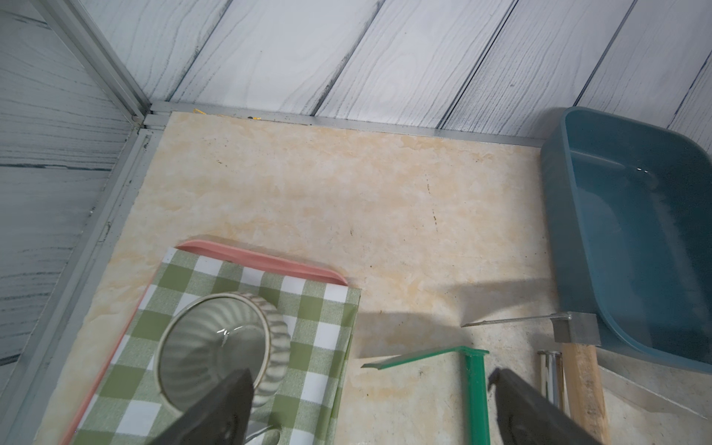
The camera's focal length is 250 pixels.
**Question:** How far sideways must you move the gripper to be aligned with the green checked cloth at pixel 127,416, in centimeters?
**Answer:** 21.4 centimeters to the left.

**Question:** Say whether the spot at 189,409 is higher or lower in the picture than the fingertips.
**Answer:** Lower.

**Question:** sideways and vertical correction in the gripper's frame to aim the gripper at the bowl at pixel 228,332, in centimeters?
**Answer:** 14.2 centimeters to the left, 11.6 centimeters down.

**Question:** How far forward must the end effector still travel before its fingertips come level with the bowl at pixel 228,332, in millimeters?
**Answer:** 127 millimeters.

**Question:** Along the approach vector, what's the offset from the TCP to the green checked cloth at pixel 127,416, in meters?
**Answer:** 0.068 meters forward.

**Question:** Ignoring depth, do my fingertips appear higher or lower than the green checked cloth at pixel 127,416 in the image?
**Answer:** Higher.

